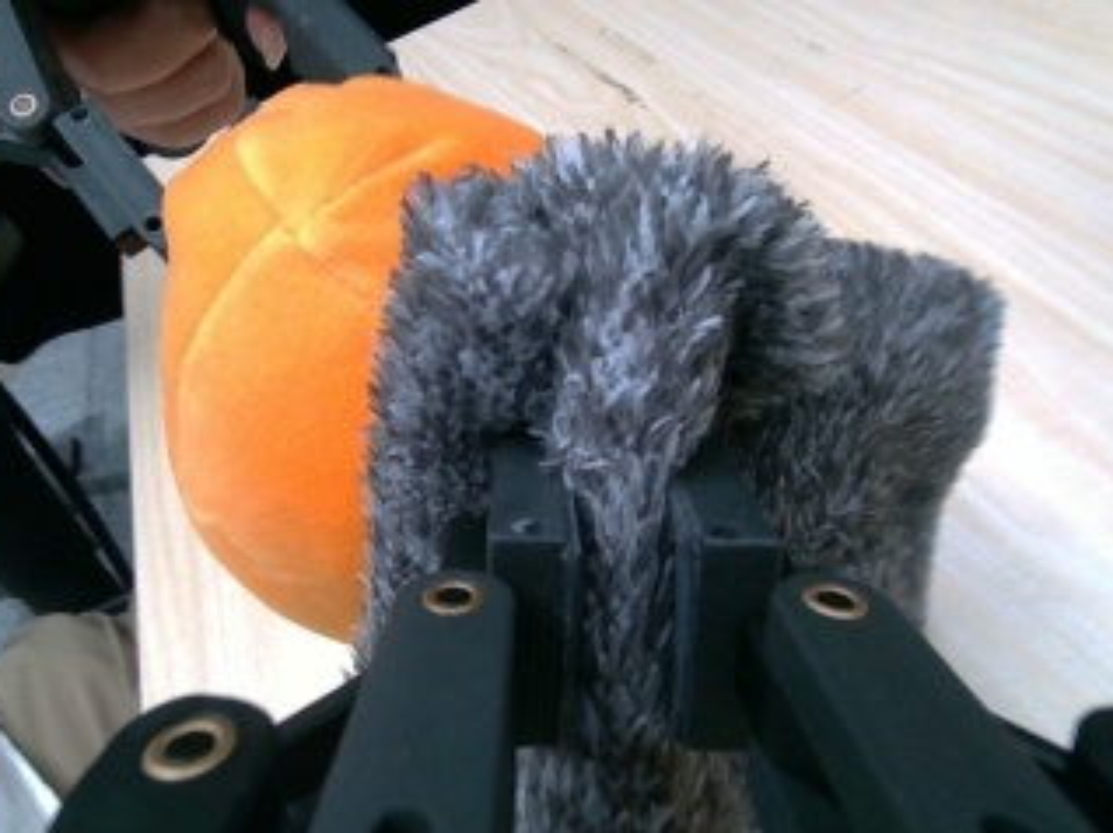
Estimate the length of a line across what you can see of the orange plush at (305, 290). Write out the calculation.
True span: about 8.7 cm
Opposite edges: (210, 544), (386, 79)
Span in pixels = sqrt((386 - 210)^2 + (544 - 79)^2) = 497 px
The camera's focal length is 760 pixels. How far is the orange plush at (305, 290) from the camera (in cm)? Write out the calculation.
Distance from the camera = focal length * true span / span in pixels = 760 * 8.7 / 497 = 13.3 cm
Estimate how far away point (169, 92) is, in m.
0.21
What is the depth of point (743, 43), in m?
0.37
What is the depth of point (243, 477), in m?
0.13
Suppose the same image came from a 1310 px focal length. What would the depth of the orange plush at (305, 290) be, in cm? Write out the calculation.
Distance from the camera = focal length * true span / span in pixels = 1310 * 8.7 / 497 = 22.9 cm
